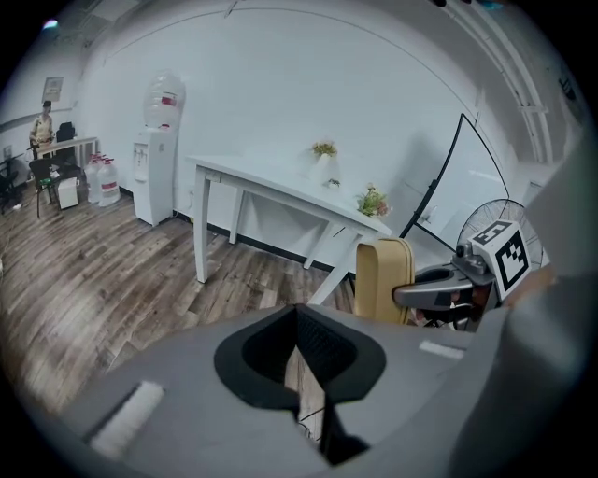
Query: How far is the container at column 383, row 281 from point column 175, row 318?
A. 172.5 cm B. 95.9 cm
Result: B. 95.9 cm
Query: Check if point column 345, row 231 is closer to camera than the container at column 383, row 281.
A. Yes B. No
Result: B. No
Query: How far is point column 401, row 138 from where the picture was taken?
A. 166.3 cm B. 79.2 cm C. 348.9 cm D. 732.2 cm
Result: B. 79.2 cm
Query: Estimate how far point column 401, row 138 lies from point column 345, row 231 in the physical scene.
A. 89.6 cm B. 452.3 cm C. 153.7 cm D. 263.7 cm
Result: A. 89.6 cm
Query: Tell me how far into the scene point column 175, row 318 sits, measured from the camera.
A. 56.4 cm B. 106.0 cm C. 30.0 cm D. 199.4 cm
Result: A. 56.4 cm
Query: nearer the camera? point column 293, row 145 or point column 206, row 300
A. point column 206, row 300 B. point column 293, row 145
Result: A. point column 206, row 300
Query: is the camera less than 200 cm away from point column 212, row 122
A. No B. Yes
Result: B. Yes
